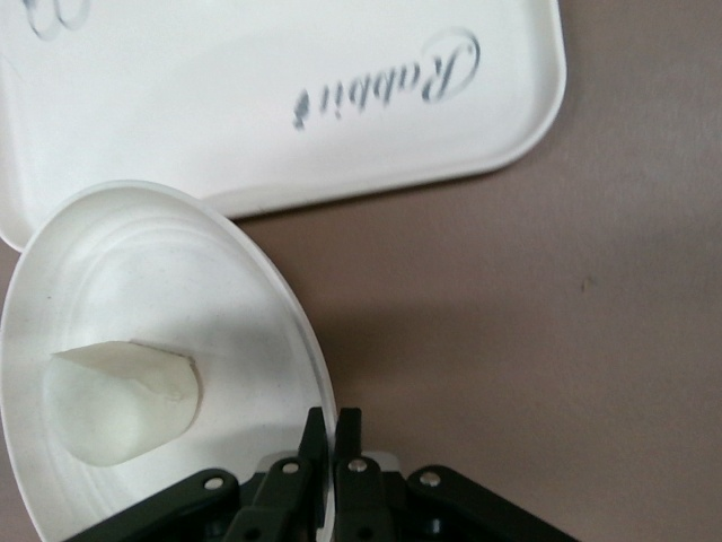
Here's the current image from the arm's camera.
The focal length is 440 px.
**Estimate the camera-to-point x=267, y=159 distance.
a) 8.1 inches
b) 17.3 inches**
a

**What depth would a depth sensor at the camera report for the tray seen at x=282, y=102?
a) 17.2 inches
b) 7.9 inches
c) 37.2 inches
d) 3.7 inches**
b

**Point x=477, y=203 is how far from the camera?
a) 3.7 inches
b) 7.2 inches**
b

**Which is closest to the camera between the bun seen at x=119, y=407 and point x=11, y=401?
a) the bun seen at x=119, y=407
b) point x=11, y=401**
a

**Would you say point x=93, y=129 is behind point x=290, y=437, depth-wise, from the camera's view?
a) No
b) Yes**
b

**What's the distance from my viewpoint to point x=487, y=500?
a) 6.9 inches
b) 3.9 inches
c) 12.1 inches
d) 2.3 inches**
b

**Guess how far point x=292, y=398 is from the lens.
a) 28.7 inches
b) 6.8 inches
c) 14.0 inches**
b

